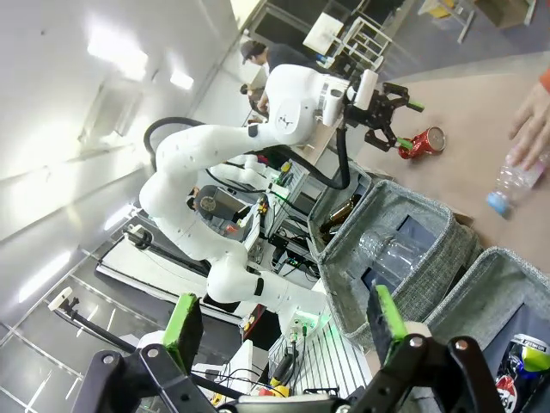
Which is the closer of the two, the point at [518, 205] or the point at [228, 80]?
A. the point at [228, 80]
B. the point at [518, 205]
B. the point at [518, 205]
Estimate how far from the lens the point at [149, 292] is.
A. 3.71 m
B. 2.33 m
A. 3.71 m
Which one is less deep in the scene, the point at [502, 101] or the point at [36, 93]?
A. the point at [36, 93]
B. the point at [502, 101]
B. the point at [502, 101]
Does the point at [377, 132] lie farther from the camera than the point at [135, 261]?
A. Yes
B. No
B. No
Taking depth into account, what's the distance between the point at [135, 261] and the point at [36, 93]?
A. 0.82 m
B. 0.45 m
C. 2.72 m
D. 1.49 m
C. 2.72 m
